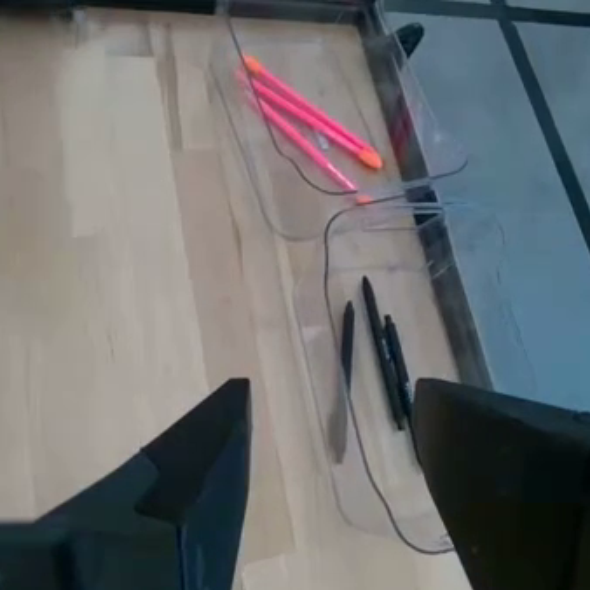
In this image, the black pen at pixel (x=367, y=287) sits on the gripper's right.
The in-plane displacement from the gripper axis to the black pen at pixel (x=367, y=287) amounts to 77 millimetres to the right and 113 millimetres down.
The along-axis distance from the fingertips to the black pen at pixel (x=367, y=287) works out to 424 millimetres.
